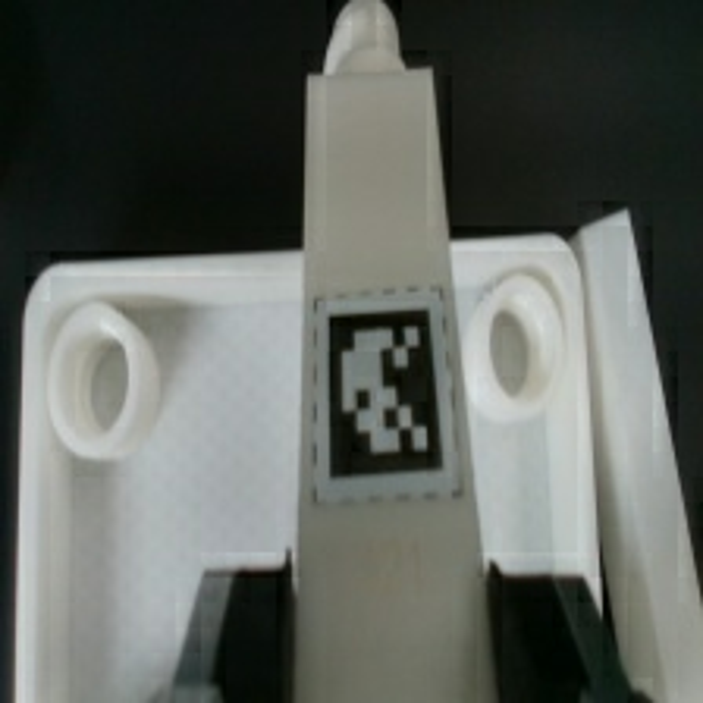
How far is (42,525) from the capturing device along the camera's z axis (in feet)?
0.61

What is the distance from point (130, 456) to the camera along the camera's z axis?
0.677 ft

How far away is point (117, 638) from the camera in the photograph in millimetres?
201

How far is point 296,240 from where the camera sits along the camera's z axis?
22.1 cm

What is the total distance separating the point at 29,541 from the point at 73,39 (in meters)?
0.12

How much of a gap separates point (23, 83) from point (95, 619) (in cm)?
13.6

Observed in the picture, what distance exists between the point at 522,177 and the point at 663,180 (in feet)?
0.22

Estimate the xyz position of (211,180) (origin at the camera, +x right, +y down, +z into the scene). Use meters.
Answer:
(-0.065, -0.042, 0.221)

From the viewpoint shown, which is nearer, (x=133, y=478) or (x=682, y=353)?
(x=133, y=478)

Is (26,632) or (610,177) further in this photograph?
(610,177)

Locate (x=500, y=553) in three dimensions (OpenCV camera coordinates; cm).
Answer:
(6.2, 5.0, 21.4)

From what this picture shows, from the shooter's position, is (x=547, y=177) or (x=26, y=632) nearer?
(x=26, y=632)

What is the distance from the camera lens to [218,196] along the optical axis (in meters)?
0.22

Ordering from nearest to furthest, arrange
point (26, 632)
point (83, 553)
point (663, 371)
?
point (26, 632) → point (83, 553) → point (663, 371)

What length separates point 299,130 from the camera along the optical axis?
0.742 ft

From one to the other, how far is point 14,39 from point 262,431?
150mm

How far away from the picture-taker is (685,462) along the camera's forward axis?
0.734ft

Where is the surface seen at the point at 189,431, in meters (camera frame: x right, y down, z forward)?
(-0.070, 0.020, 0.209)

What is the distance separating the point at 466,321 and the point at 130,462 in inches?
5.78

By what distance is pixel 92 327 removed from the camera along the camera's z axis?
188 mm

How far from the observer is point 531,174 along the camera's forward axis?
23.2 cm

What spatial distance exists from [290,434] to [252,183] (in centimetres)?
6.6

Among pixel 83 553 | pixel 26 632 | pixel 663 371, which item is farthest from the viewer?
pixel 663 371
